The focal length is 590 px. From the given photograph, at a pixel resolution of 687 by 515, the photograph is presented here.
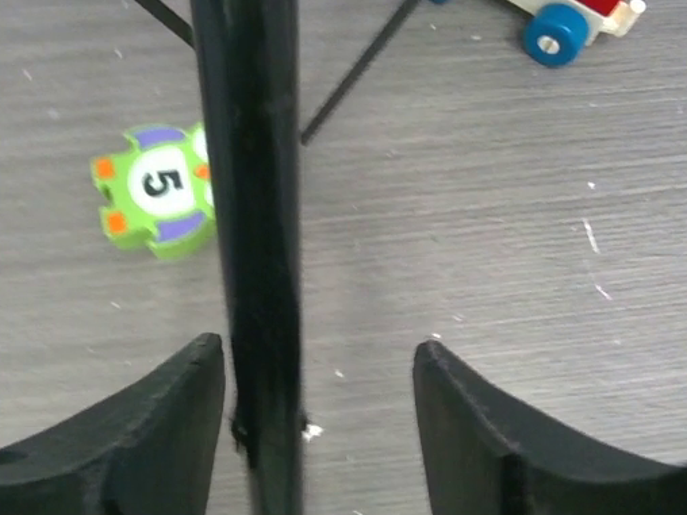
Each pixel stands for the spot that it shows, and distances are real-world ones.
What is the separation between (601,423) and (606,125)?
0.14m

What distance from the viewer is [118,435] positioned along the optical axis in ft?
0.27

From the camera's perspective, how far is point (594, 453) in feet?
0.25

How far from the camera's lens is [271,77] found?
75 millimetres

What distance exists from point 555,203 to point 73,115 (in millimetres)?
225

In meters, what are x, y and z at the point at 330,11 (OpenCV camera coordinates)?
(-0.007, -0.121, 0.292)

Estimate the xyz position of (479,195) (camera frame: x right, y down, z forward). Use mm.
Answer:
(62, -28, 269)

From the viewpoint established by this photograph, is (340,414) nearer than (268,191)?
No

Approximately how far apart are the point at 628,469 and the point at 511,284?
19.5 centimetres

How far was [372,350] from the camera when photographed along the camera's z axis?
24.6 cm

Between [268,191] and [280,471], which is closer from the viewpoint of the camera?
[268,191]

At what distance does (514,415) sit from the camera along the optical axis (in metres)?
0.09

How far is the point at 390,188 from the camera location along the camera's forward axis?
268 mm

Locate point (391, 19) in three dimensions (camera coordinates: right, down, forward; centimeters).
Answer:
(2.3, -11.5, 28.7)

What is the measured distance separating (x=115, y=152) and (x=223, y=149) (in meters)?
0.21

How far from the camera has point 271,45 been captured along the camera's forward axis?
74 millimetres

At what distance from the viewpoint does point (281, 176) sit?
83 mm

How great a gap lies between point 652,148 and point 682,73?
0.05 metres

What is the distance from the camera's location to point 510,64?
28.9 cm

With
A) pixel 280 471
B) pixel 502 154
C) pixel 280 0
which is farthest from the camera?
pixel 502 154

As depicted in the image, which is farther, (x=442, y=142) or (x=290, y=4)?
(x=442, y=142)

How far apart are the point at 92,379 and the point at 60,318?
30 millimetres

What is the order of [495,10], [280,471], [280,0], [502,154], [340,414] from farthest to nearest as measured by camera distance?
1. [495,10]
2. [502,154]
3. [340,414]
4. [280,471]
5. [280,0]
